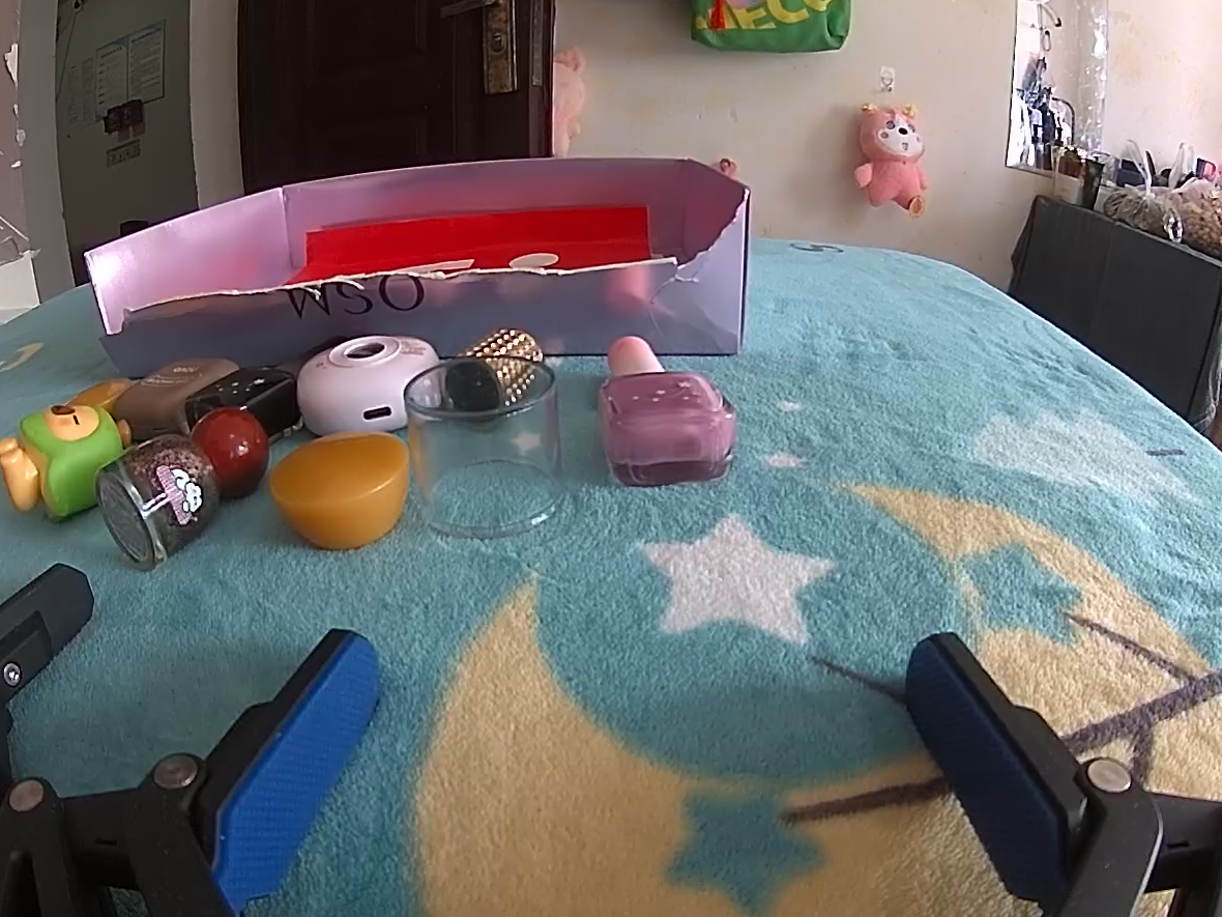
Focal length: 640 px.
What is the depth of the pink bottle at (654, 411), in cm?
17.4
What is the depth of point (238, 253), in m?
0.347
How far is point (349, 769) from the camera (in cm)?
9.0
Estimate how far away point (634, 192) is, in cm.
41.2
